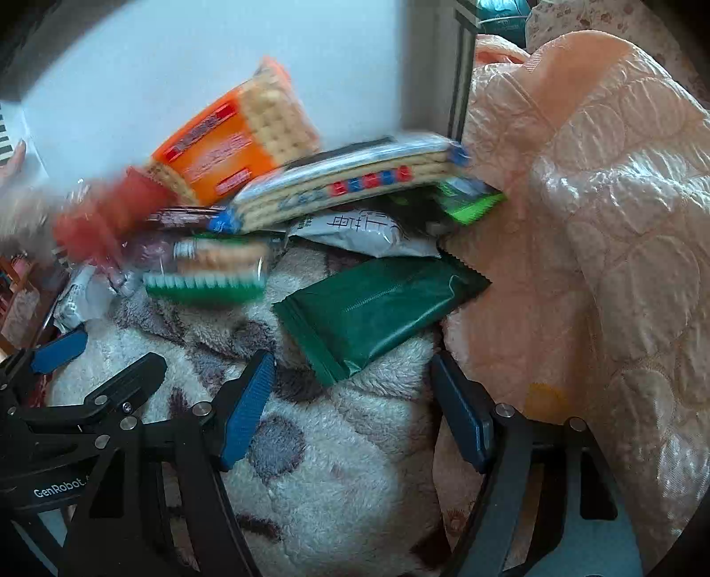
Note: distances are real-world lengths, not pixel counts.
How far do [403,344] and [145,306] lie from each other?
142 millimetres

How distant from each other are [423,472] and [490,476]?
4.7 cm

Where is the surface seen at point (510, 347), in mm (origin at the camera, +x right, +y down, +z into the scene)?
(70, 25, 103)

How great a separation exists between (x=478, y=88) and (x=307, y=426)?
0.676 ft

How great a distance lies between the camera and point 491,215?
141 mm

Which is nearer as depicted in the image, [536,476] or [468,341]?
[536,476]

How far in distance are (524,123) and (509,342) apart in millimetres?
124

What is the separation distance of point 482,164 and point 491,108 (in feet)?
0.125

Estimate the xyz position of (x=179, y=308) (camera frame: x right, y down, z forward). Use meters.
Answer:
(-0.090, 0.010, 0.122)

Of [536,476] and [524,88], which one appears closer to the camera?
[536,476]

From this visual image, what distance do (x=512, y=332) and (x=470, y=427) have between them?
0.187ft

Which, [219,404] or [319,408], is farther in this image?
[319,408]

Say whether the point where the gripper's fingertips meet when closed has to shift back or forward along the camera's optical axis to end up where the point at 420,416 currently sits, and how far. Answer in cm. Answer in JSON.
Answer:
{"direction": "back", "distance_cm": 2.6}

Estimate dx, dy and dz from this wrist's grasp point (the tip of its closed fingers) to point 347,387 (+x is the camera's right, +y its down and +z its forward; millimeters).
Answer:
(-3, 5, -18)

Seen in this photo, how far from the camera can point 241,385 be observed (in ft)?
0.279

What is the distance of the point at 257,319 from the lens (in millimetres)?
119

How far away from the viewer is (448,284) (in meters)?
0.124

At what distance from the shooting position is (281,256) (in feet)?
0.511

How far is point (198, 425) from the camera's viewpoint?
0.064 m

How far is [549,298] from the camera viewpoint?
3.95 inches

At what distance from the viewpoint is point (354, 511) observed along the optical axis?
0.078 meters

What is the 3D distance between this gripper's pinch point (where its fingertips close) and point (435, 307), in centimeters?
4.8

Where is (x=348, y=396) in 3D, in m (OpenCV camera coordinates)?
(-0.001, 0.045, 0.109)

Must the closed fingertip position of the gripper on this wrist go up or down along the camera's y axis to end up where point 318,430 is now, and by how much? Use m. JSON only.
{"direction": "down", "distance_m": 0.020}

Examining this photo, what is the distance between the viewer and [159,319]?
0.398 feet
